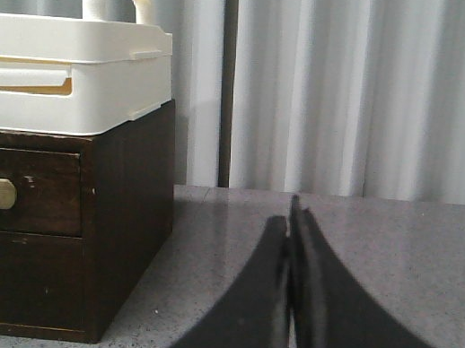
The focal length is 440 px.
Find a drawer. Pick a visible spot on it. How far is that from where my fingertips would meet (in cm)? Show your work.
Where the fingertips would meet: at (295, 247), depth ≈ 11.7 cm
Drawer: at (45, 178), depth ≈ 39.4 cm
Ahead = object depth − fingertip depth = 39.4 − 11.7 = 27.7 cm
Right of the fingertips ≈ -21.5 cm
Down from the fingertips ≈ 1.3 cm
Distance = √(ahead² + right² + down²) = √(27.7² + (-21.5)² + 1.3²) = 35.1 cm
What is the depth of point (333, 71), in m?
0.822
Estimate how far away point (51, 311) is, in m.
0.426
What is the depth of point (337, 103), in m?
0.833
